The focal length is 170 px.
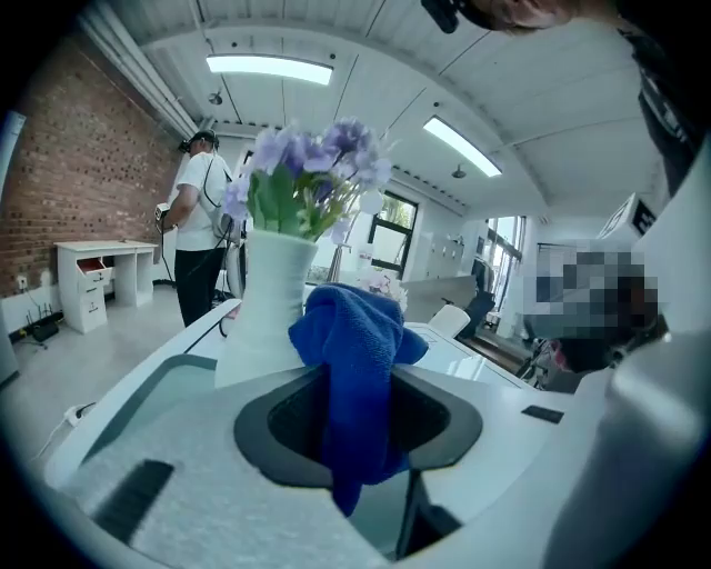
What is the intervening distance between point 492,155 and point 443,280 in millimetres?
2145

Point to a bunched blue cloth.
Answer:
(352,367)

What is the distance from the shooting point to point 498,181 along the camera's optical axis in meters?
2.044

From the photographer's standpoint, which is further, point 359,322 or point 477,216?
point 477,216

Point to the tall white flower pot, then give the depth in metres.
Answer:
[266,307], 0.117 metres

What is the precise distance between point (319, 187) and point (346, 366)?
0.380 feet

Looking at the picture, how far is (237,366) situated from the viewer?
4.37 inches

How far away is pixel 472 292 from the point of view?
3.048m

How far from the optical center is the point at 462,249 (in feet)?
10.353

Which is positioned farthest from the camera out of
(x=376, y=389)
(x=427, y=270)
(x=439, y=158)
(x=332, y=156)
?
(x=427, y=270)

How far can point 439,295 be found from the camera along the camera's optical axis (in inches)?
108.09

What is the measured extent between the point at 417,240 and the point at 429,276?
2.741 feet

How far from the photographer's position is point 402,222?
336.6 cm

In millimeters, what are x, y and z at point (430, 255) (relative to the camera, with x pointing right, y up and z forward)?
(1379, 513, 2933)

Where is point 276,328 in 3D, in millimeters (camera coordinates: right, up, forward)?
(-61, -35, 119)

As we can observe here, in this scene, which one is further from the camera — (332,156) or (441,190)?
(441,190)

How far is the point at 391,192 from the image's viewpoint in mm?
3128

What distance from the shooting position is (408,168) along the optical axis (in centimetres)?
264.0

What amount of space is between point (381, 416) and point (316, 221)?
13.2 centimetres
